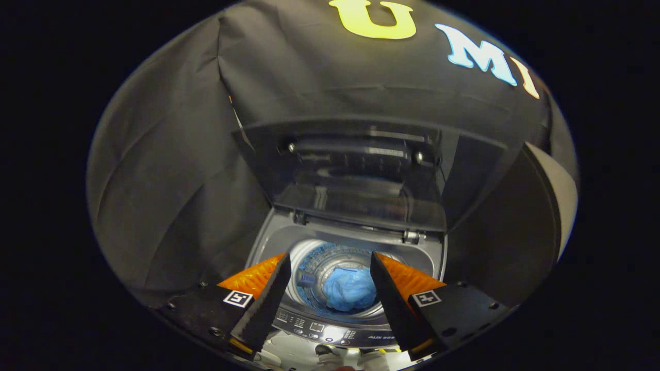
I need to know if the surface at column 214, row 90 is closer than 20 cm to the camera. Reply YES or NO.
NO.
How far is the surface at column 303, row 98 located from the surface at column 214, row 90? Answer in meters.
Best guess: 0.35 m.
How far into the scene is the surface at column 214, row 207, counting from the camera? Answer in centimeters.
Approximately 55 cm.
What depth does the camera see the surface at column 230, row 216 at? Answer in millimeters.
The depth is 619 mm.
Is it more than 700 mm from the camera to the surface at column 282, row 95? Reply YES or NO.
NO.
